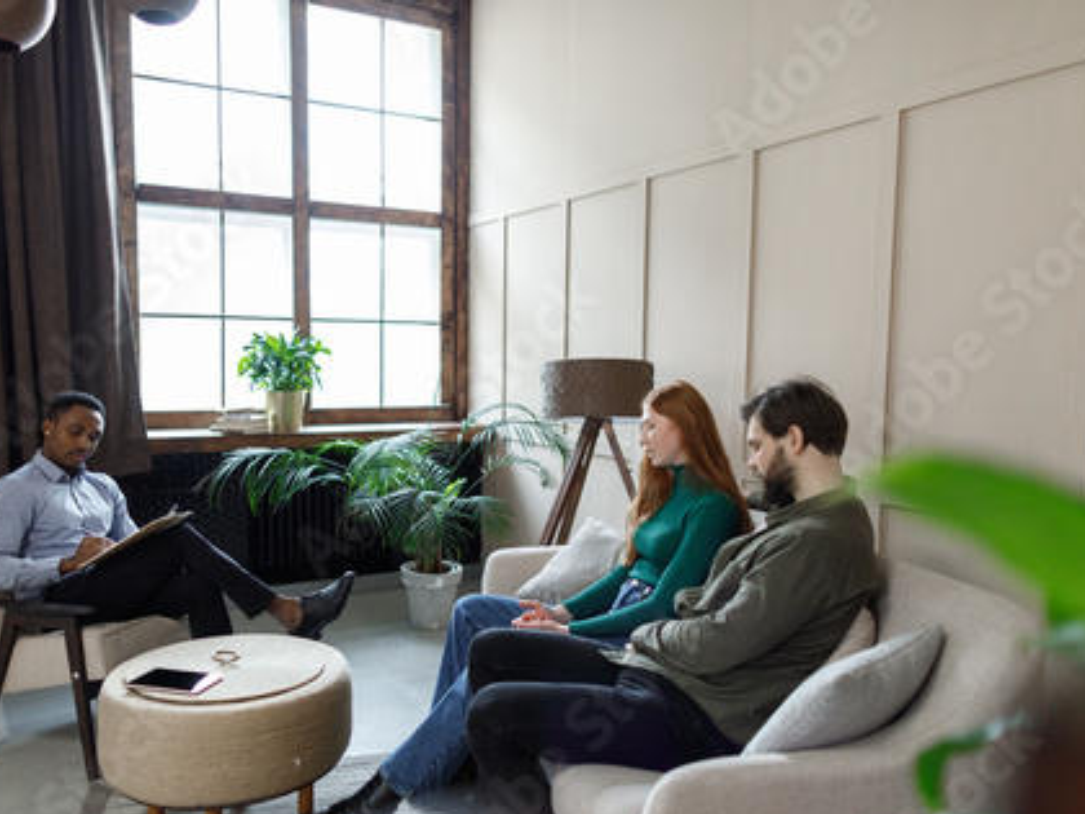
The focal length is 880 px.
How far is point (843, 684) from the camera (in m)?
1.67
